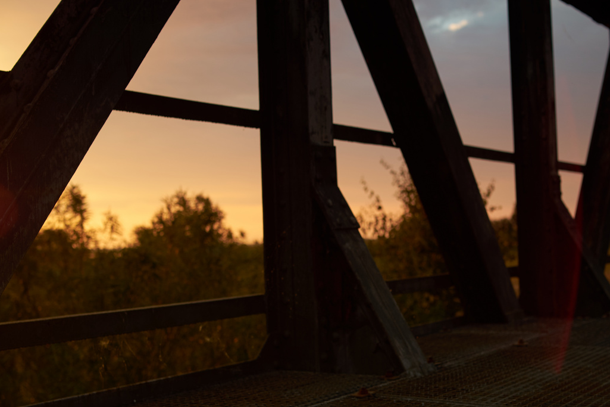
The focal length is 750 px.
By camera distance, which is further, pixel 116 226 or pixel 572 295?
pixel 116 226

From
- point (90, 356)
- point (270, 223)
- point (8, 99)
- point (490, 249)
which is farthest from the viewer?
point (90, 356)

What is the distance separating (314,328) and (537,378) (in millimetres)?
1090

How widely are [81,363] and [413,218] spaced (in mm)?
12286

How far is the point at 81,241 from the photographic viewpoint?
25651mm

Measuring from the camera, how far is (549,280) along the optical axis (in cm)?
587

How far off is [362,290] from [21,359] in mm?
21547

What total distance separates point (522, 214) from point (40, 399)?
2008cm

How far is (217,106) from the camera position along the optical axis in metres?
3.69

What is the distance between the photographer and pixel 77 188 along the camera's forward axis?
24.1m

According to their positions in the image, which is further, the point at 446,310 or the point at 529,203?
the point at 446,310

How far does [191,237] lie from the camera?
2793 centimetres

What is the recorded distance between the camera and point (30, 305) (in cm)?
2301

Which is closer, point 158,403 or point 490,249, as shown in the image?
point 158,403

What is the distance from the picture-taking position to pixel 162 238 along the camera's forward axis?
90.5 ft

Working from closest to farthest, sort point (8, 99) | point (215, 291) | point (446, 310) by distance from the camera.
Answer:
point (8, 99) < point (446, 310) < point (215, 291)

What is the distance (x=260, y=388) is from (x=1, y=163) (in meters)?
1.51

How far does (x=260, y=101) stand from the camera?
394cm

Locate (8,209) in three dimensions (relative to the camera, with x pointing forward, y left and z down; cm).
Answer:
(249, 95, 2)

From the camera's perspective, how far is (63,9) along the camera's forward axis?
2706 mm

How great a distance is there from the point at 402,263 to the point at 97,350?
47.6 feet

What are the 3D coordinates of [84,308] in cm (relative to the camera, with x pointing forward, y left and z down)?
(2461, 706, 337)

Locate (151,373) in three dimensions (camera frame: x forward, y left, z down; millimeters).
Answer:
(24184, 4864, 5404)
